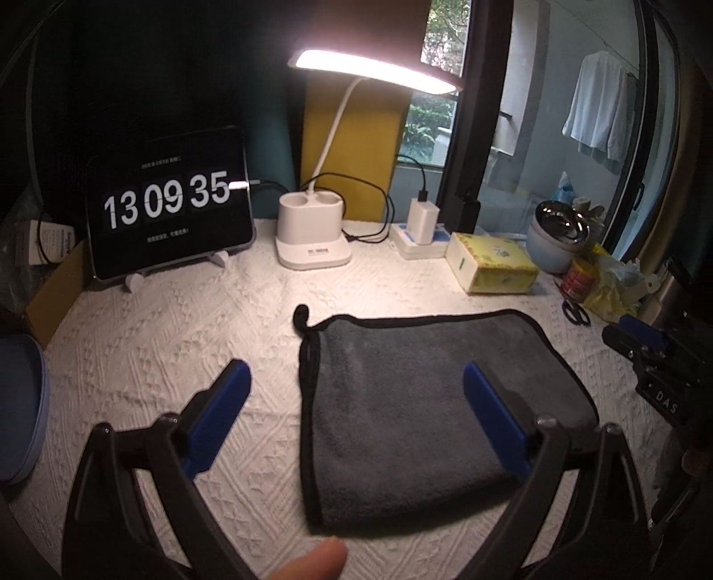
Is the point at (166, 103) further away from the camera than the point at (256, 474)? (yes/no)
Yes
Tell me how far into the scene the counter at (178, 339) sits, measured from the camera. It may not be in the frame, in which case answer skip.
Approximately 233 mm
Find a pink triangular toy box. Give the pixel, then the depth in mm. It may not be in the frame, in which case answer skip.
skip
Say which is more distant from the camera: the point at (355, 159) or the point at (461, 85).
The point at (355, 159)
